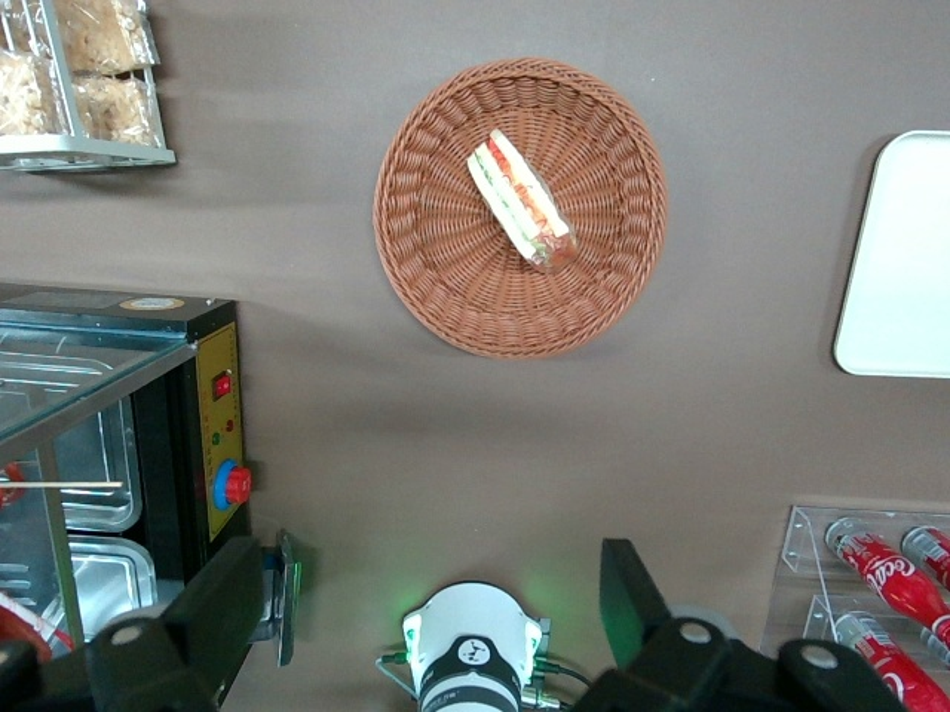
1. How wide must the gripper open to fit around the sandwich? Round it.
5 cm
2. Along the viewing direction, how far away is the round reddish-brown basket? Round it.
63 cm
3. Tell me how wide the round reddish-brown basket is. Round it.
29 cm
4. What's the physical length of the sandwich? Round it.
15 cm
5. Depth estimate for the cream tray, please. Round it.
63 cm
